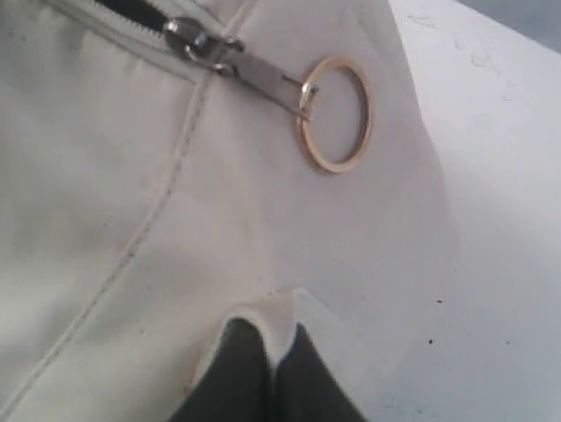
1. Say the depth of the spot at (455, 368). [cm] Leave out the unit.
31.1
2. What is the depth value of the spot at (286, 401) in cm? Leave out the unit.
8.7
3. Does the spot at (556, 62) sit beyond the 50 centimeters mark from the camera? Write 1 for yes and 0 for no.
0
4. Say which is more distant from the camera: the spot at (460, 119) or the spot at (276, 332).
spot at (460, 119)
5. Now determine: the spot at (539, 151) or the spot at (559, 351), which is farther from the camera?
spot at (539, 151)
6. Straight-line distance, the spot at (559, 351) to the spot at (455, 368) in cm? Leave out the unit.
5.3
7. How far is the spot at (556, 62) away from the spot at (539, 151) in cm? Leave out the unit.
6.8
8. Between the spot at (460, 119) and the spot at (276, 332), how far is it in cm? Leave out the unit.
29.6
